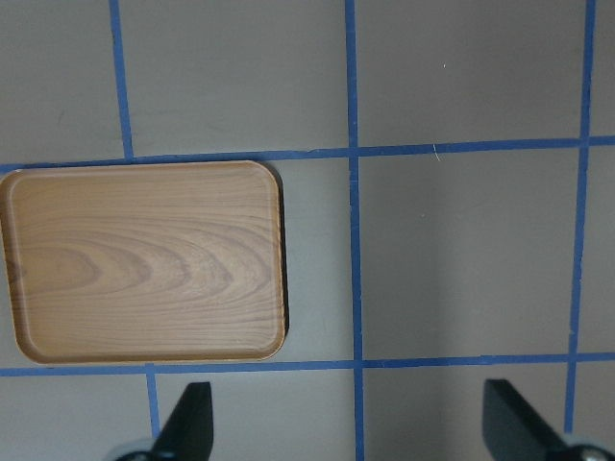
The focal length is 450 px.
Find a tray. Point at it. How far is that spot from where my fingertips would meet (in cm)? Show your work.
Where the fingertips would meet: at (344, 392), depth ≈ 16.0 cm
Tray: at (141, 263), depth ≈ 50.2 cm
Ahead = object depth − fingertip depth = 50.2 − 16.0 = 34.2 cm
Right of the fingertips ≈ -20.2 cm
Down from the fingertips ≈ -2.2 cm
Total distance = √(ahead² + right² + down²) = √(34.2² + (-20.2)² + (-2.2)²) = 39.8 cm
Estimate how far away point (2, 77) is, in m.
0.476
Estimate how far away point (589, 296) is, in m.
0.495
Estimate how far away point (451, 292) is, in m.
0.498
